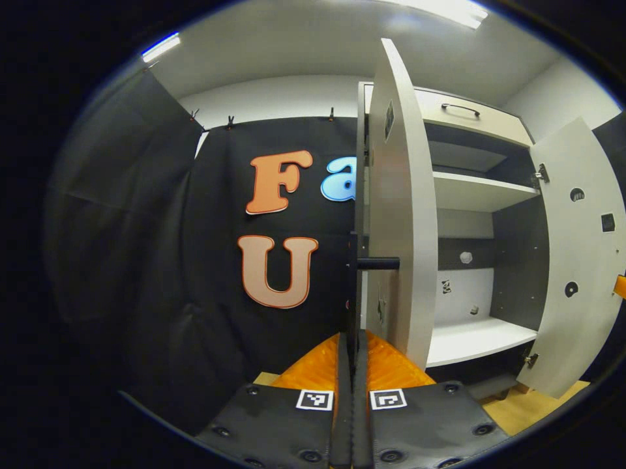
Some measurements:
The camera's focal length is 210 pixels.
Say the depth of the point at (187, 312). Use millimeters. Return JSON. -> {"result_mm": 760}
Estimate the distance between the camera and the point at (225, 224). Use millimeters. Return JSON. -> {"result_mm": 816}
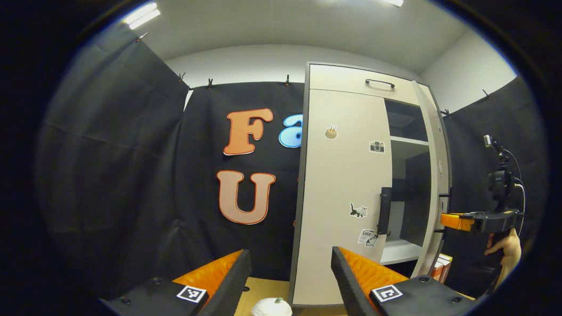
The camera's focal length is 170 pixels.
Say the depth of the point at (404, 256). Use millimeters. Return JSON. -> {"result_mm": 371}
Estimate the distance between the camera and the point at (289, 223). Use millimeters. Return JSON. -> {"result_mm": 832}
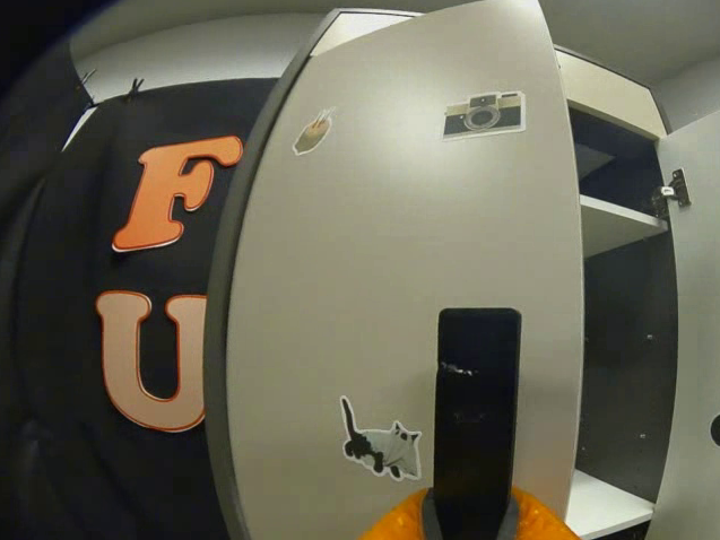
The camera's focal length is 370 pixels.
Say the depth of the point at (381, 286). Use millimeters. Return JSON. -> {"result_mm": 166}
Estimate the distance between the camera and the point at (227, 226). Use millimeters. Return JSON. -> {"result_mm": 176}
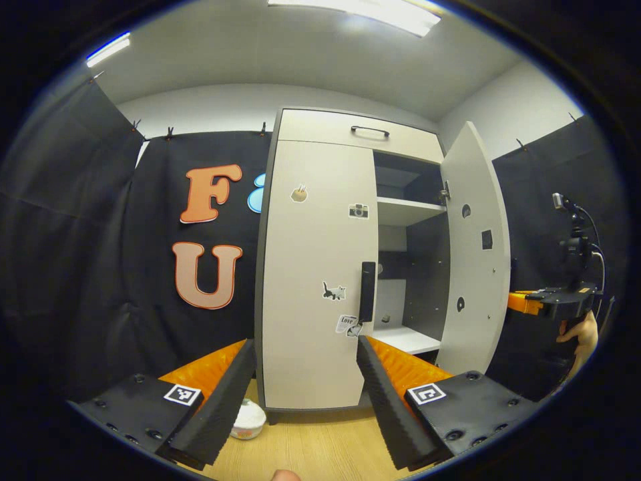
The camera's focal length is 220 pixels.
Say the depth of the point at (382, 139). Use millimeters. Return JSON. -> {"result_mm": 547}
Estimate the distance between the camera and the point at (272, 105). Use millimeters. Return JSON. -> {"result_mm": 1311}
